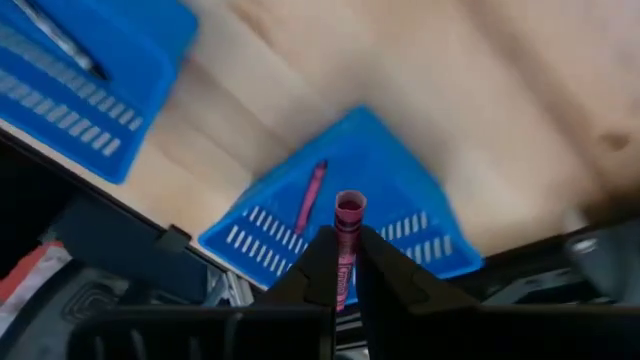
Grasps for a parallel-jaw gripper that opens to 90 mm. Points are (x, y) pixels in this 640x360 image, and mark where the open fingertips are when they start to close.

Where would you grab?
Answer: [[384, 172], [425, 140]]

